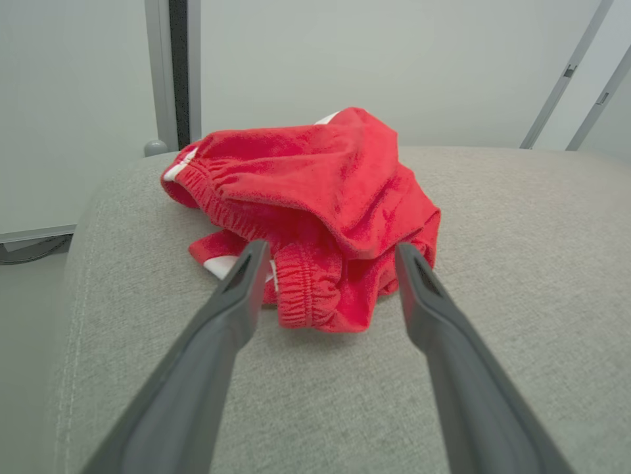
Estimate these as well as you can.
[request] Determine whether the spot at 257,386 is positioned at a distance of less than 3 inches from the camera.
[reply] nope
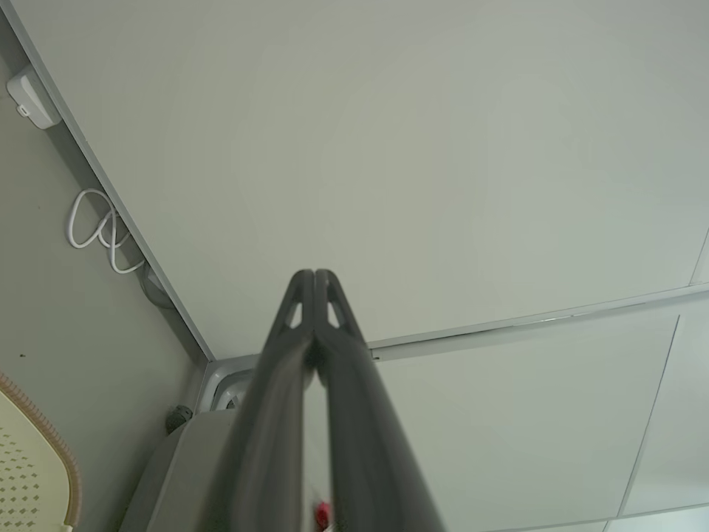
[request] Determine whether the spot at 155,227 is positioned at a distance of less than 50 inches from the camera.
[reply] yep
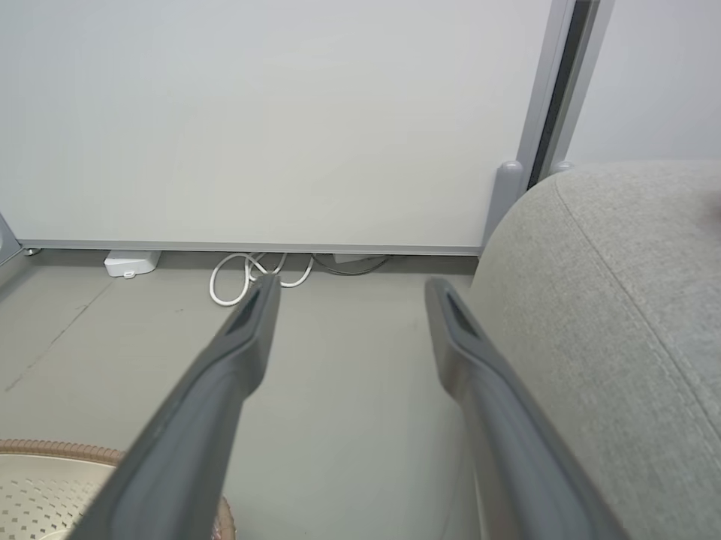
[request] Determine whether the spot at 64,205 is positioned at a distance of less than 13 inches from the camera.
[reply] nope
